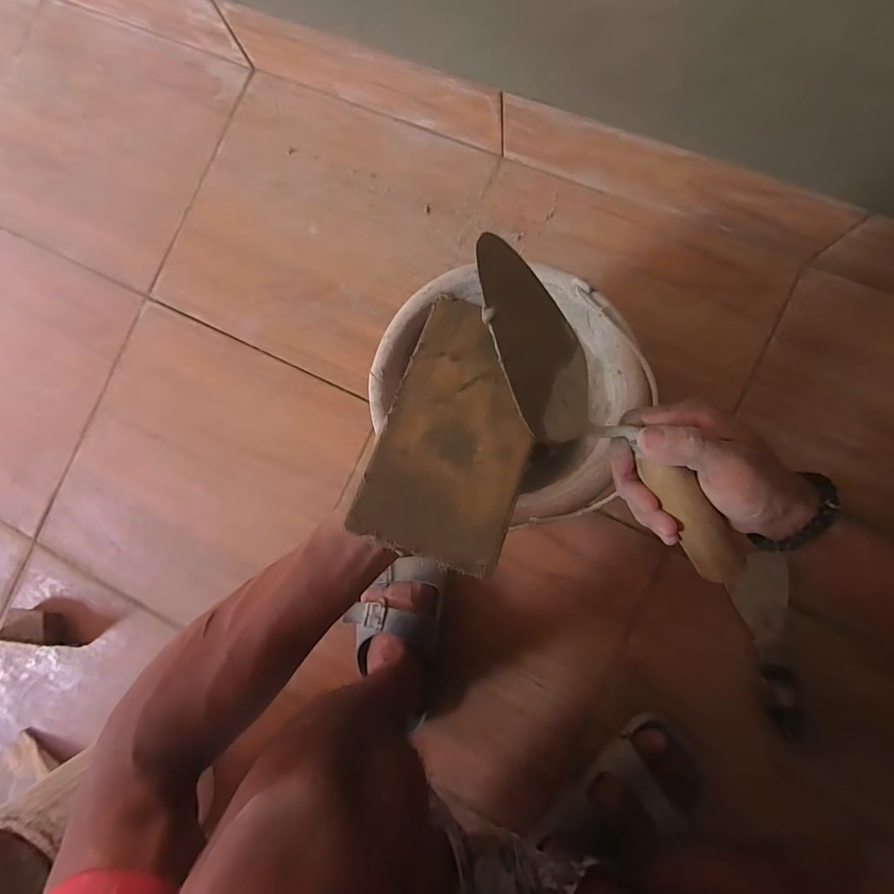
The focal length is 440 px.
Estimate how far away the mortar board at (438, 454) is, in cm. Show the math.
Opposite edges: (476, 304), (381, 544)
Physical size ≈ 15.1 cm
Size in pixels = √((476 − 381)² + (544 − 304)²) = 258 px
Depth = focal length × physical size ÷ size in pixels = 440 × 15.1 ÷ 258 = 25.8 cm
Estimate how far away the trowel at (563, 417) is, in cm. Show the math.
Opposite edges: (475, 251), (734, 581)
Physical size ≈ 27.3 cm
Size in pixels = √((734 − 475)² + (581 − 251)²) = 420 px
Depth = focal length × physical size ÷ size in pixels = 440 × 27.3 ÷ 420 = 28.6 cm
